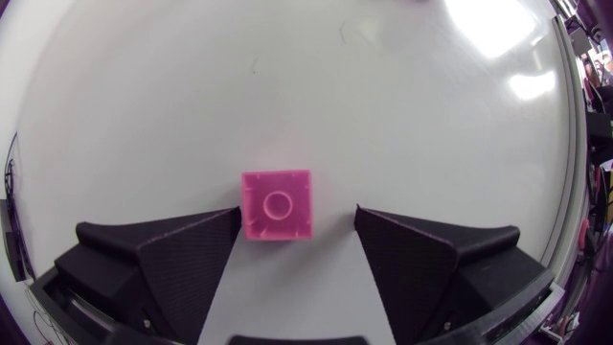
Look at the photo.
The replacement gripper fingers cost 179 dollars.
Question: When you look at this photo, can you tell me which of the two, the spot at (x=359, y=136) or the point located at (x=278, y=203), is positioned farther away from the camera that took it? Answer in a sentence.
Answer: The spot at (x=359, y=136) is further.

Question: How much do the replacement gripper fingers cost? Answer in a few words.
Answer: 179 dollars

Question: For this image, determine the depth of the spot at (x=463, y=194). Roughly is fine. Tell me briefly.
Answer: 11 cm, roughly.

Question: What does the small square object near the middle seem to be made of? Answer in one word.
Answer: Plastic

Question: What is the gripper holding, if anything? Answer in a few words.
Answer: Nothing, its fingers are open

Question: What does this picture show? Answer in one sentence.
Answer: A small pink square block sits on a shiny white surface between the two open black fingers of a gripper.

